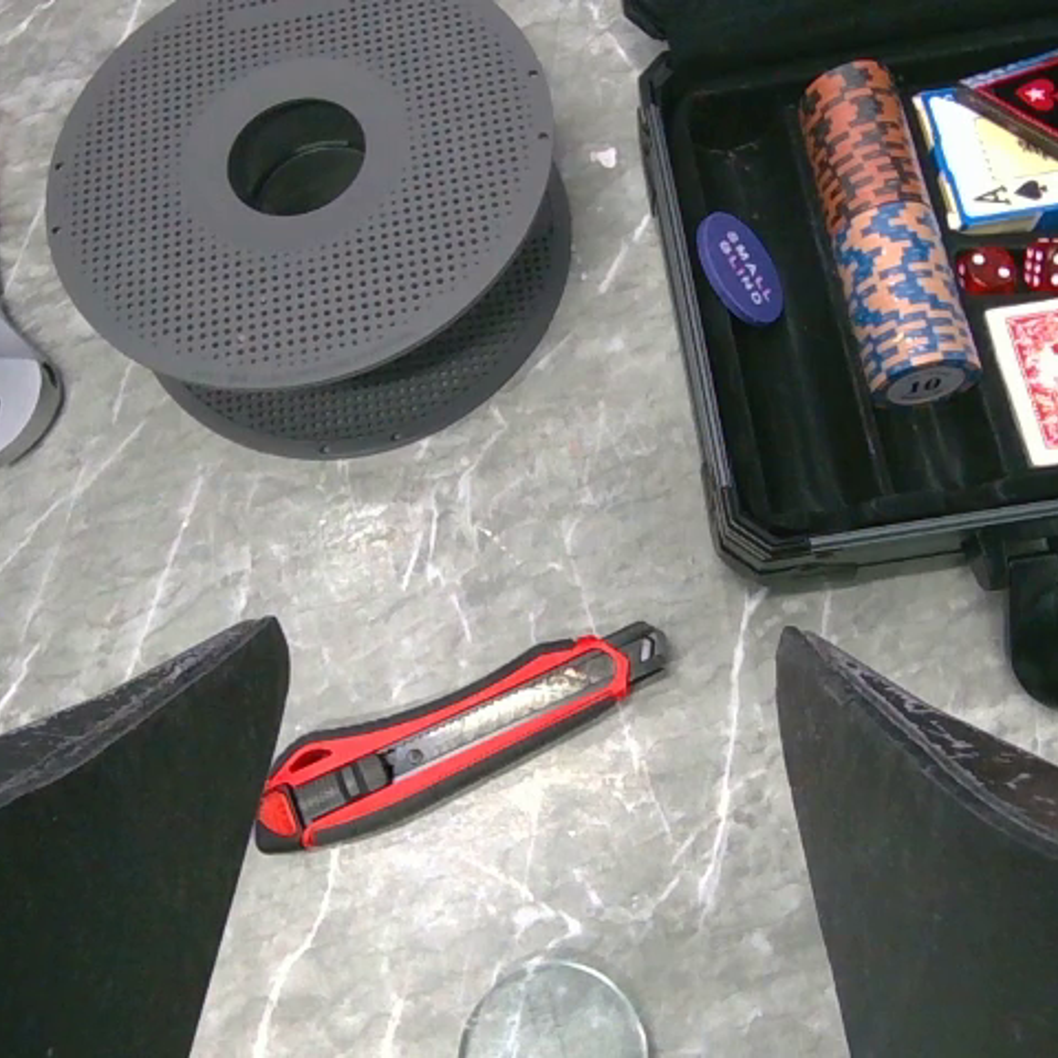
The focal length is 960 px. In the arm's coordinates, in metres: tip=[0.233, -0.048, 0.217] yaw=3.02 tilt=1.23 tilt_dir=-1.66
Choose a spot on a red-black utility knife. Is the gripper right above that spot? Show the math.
Red-black utility knife: at (371, 772)
Spot straight below the gripper: (597, 777)
Offset right in the picture: about -0.079 m
Offset up in the picture: about -0.001 m
Picture right, in the arm's axes = (cos(yaw), sin(yaw)) = (cos(3.02), sin(3.02)) = (-0.993, 0.121)
Picture up, in the arm's axes = (-sin(yaw), cos(yaw)) = (-0.121, -0.993)
Move = offset right * picture right + offset up * picture up = -0.079 * (-0.993, 0.121) + (-0.001) * (-0.121, -0.993) = (0.079, -0.009) m
New position = tip + move = (0.233, -0.048) + (0.079, -0.009) = (0.312, -0.057) m
Distance to move = sqrt(0.079^2 + (-0.009)^2) = 0.080 m
Lined up (within 0.02 m)? 0.080 >= 0.02, so no
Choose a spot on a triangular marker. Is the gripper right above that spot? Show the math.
Triangular marker: at (1045, 98)
Spot straight below the gripper: (597, 777)
Offset right in the picture: about 0.179 m
Offset up in the picture: about 0.258 m
Picture right, in the arm's axes = (cos(yaw), sin(yaw)) = (cos(3.02), sin(3.02)) = (-0.993, 0.121)
Picture up, in the arm's axes = (-sin(yaw), cos(yaw)) = (-0.121, -0.993)
Move = offset right * picture right + offset up * picture up = 0.179 * (-0.993, 0.121) + 0.258 * (-0.121, -0.993) = (-0.209, -0.235) m
New position = tip + move = (0.233, -0.048) + (-0.209, -0.235) = (0.024, -0.283) m
Distance to move = sqrt((-0.209)^2 + (-0.235)^2) = 0.314 m
Lined up (within 0.02 m)? 0.314 >= 0.02, so no
